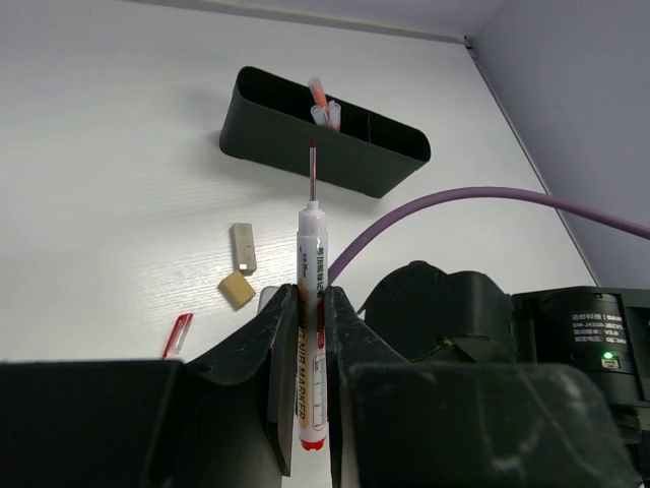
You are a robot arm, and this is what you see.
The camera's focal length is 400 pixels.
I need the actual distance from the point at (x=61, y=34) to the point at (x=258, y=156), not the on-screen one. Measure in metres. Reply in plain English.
A straight line from the point at (x=61, y=34) to the point at (x=258, y=156) would be 0.251 m long.
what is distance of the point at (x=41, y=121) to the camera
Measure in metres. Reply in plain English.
The point at (x=41, y=121) is at a depth of 0.388 m.
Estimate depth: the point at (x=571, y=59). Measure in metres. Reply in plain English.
The estimated depth of the point at (x=571, y=59) from the camera is 0.735 m.
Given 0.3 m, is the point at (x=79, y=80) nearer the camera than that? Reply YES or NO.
NO.
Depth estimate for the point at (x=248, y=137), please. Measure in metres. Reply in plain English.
In camera coordinates, the point at (x=248, y=137) has a depth of 0.438 m.
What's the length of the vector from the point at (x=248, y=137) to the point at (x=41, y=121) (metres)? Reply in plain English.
Measured point to point, the point at (x=248, y=137) and the point at (x=41, y=121) are 0.201 m apart.
